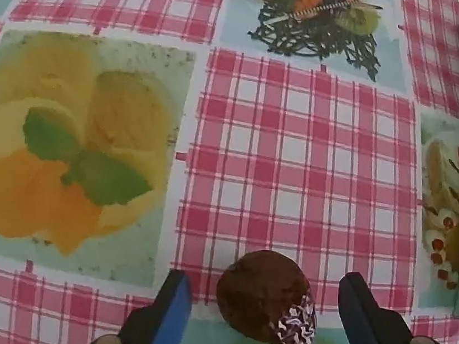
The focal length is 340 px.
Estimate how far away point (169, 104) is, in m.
0.154
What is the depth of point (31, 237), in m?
0.123
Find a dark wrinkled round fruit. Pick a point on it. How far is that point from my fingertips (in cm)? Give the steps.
Where the fingertips would meet: pixel (261, 276), depth ≈ 13.1 cm
Dark wrinkled round fruit: pixel (263, 296), depth ≈ 12.0 cm
Ahead = object depth - fingertip depth = 12.0 - 13.1 = -1.1 cm
Right of the fingertips ≈ 0.1 cm
Down from the fingertips ≈ 0.5 cm
Straight-line distance = sqrt(ahead^2 + right^2 + down^2) = sqrt((-1.1)^2 + 0.1^2 + 0.5^2) = 1.2 cm
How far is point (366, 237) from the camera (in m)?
0.165
